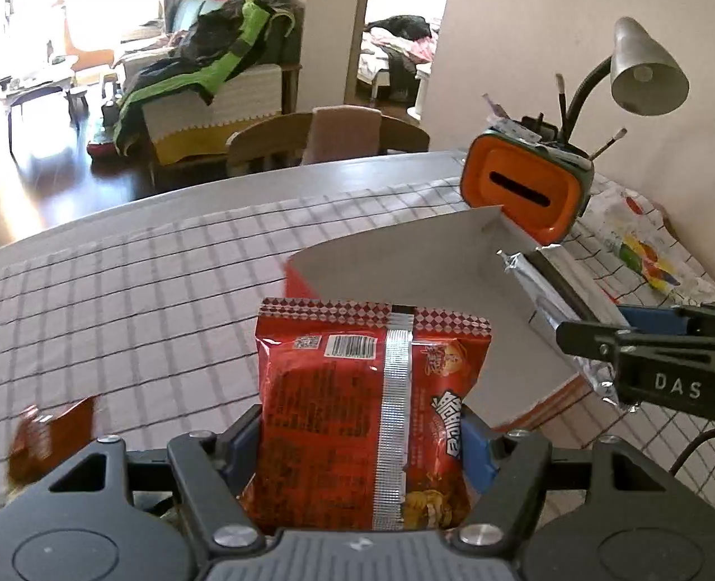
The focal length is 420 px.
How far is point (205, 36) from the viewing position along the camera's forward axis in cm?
168.5

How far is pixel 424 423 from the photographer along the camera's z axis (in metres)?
0.13

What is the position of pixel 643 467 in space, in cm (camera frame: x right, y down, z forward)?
(6.3, 3.8, 7.0)

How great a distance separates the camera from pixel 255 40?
1737 millimetres

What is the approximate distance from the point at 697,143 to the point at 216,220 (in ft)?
3.08

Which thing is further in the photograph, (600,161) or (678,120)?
(600,161)

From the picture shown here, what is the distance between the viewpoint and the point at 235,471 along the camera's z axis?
3.97 inches

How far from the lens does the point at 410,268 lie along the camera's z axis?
45.8 centimetres

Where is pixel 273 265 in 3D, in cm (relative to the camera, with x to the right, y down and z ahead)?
(-10.4, -3.1, 51.3)

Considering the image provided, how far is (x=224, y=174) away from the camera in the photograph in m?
2.04

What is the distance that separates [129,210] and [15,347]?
284 mm

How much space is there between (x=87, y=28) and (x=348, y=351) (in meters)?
4.86

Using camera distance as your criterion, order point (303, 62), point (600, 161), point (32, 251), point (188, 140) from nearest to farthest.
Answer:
point (32, 251)
point (600, 161)
point (188, 140)
point (303, 62)

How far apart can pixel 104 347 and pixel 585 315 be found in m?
0.44

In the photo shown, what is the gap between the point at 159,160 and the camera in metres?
1.83

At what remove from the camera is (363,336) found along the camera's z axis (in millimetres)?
150

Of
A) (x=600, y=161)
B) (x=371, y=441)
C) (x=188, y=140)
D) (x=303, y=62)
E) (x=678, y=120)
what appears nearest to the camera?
(x=371, y=441)

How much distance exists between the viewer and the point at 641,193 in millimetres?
783

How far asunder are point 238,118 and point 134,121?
0.51 metres

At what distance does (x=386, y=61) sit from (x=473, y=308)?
3366 millimetres

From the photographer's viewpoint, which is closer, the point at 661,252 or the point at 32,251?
the point at 32,251

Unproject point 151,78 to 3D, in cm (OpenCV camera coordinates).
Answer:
(-91.6, -96.2, 154.1)
